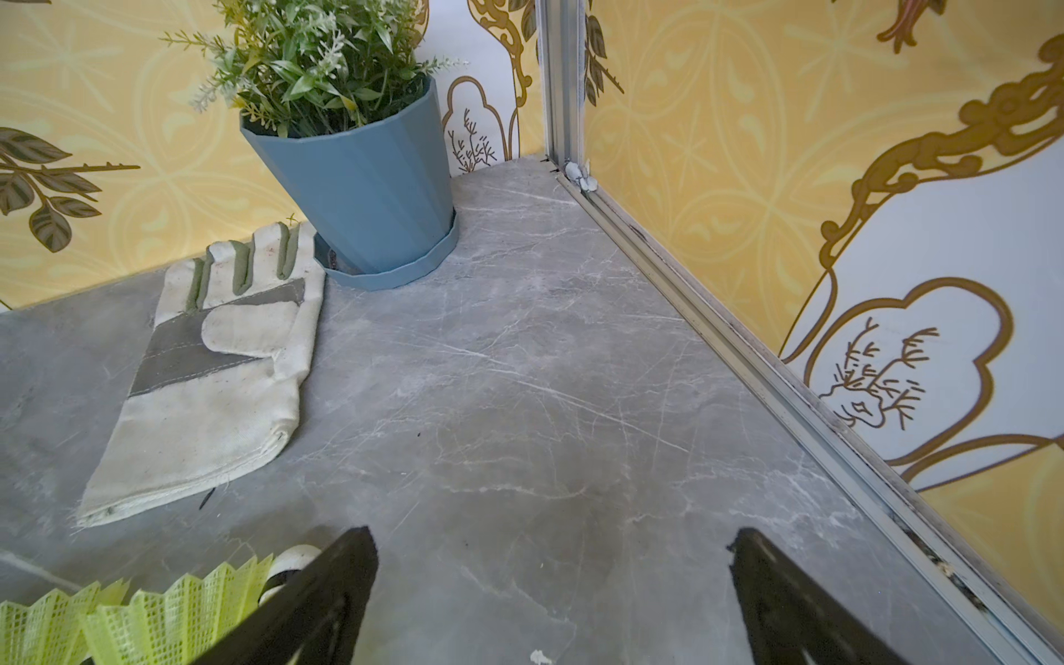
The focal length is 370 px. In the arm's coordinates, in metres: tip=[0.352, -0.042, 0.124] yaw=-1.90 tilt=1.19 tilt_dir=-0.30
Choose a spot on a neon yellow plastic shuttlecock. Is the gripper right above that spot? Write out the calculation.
Neon yellow plastic shuttlecock: pixel (168, 627)
Where the gripper would land: (563, 618)
Offset right in the picture ≈ -0.168 m
Offset up in the picture ≈ -0.008 m
Picture right, in the arm's axes = (cos(yaw), sin(yaw)) = (cos(-1.90), sin(-1.90)) = (-0.323, -0.946)
Picture up, in the arm's axes = (-sin(yaw), cos(yaw)) = (0.946, -0.323)
Move = offset right × picture right + offset up × picture up = -0.168 × (-0.323, -0.946) + (-0.008) × (0.946, -0.323) = (0.047, 0.162) m
New position = tip + move = (0.352, -0.042) + (0.047, 0.162) = (0.399, 0.120) m
Length of the move = √(0.047² + 0.162²) = 0.169 m
Lined up (within 0.02 m)? 0.169 ≥ 0.02, so no
